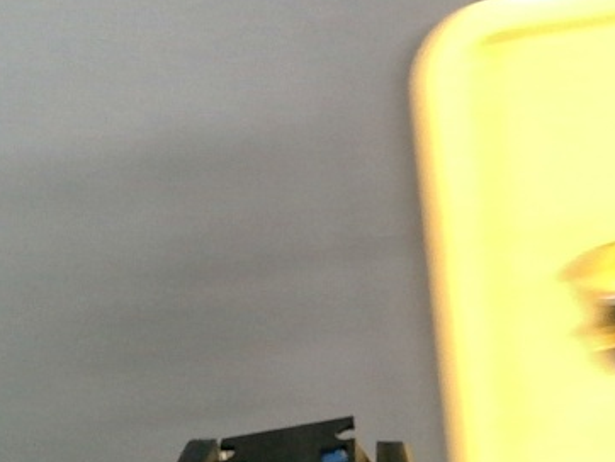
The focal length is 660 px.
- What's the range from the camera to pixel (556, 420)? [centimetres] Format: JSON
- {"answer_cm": 40.3}
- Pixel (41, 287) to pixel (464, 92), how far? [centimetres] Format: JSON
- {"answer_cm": 27.6}
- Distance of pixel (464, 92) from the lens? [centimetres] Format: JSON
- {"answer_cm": 31.8}
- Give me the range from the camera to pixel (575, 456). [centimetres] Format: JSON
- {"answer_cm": 41.3}
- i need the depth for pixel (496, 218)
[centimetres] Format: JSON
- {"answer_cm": 35.5}
